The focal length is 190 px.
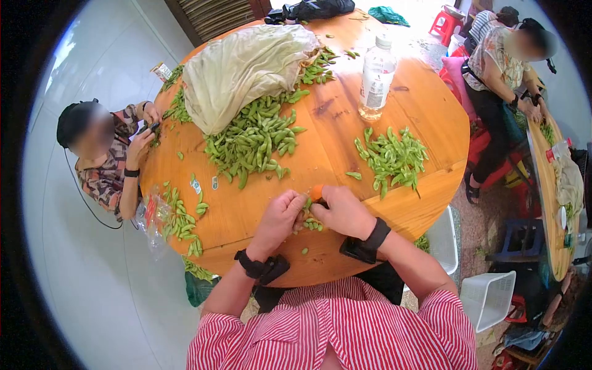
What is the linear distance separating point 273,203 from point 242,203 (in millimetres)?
119

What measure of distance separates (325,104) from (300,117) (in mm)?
75

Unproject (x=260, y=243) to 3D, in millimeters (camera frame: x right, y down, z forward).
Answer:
(-81, 94, 289)

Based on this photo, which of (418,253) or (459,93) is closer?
(418,253)

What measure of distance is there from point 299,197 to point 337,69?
0.406 meters

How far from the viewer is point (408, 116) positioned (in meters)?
0.417

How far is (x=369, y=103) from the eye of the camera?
366mm

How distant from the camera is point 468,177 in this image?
1009mm

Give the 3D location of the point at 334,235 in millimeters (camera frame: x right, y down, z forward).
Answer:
(48, 102, 370)

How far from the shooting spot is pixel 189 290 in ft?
3.007

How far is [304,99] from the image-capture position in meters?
0.465

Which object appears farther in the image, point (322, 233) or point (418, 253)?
point (322, 233)

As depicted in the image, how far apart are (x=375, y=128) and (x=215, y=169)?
401mm

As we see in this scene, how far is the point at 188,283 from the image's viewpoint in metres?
0.903

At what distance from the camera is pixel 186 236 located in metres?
0.386

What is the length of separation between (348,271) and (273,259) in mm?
149

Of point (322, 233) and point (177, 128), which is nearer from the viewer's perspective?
point (322, 233)

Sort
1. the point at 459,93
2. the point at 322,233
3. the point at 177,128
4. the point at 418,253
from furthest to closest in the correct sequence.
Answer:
the point at 459,93 > the point at 177,128 > the point at 322,233 > the point at 418,253

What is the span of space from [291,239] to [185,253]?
28.4cm

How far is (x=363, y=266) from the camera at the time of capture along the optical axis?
34.6 centimetres

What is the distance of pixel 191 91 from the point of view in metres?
0.401

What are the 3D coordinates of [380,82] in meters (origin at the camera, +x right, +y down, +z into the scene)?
(0.129, -0.191, 0.296)

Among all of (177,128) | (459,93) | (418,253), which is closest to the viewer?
(418,253)
